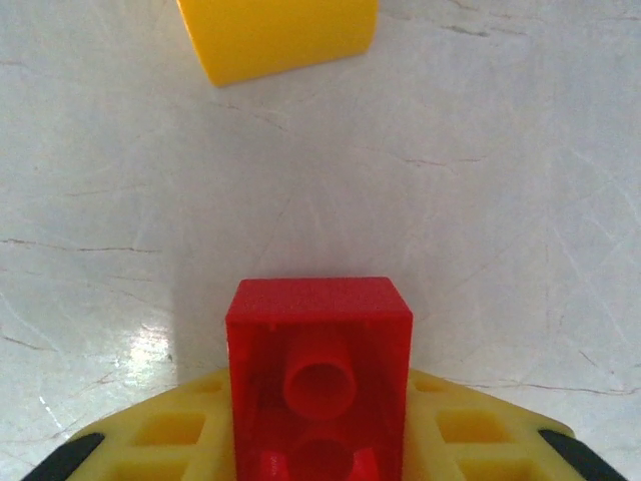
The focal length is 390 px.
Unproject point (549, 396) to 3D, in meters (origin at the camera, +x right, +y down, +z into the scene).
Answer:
(0.062, 0.041, 0.103)

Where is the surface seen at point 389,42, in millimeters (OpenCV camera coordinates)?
(15, -40, 78)

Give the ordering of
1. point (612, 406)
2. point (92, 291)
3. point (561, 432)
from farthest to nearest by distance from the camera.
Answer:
point (612, 406), point (92, 291), point (561, 432)

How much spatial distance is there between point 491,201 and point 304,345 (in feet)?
0.176

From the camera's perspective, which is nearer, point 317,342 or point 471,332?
point 317,342

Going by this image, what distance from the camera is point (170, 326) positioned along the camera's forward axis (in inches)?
3.48

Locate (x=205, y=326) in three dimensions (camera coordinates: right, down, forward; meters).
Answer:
(-0.025, 0.019, 0.089)

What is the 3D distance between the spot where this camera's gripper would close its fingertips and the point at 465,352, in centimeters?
3.8

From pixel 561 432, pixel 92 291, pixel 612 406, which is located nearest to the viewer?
pixel 561 432

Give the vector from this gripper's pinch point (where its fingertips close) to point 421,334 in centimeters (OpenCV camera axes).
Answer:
(2.5, -1.3, 0.2)

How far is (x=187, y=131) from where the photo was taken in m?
0.079

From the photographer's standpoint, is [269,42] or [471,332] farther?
[471,332]

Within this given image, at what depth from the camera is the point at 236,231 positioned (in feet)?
0.278

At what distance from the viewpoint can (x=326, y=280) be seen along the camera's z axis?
8.6 cm

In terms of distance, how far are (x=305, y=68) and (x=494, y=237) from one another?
0.056m

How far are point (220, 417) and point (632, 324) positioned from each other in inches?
4.08

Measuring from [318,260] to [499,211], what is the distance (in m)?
0.043

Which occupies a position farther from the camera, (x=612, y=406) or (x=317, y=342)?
(x=612, y=406)

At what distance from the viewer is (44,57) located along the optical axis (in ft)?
0.241

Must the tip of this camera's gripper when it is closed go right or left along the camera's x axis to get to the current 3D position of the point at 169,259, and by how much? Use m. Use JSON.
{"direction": "left", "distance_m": 0.032}

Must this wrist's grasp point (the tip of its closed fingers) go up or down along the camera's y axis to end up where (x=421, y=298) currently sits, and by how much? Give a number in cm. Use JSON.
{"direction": "up", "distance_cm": 2.2}

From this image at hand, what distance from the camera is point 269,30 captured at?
0.064 metres

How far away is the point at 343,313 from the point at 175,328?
42 mm

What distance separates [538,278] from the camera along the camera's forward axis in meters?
0.094

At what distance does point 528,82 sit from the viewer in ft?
0.272

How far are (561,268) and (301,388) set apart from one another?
0.070 metres

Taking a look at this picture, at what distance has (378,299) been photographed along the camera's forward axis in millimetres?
75
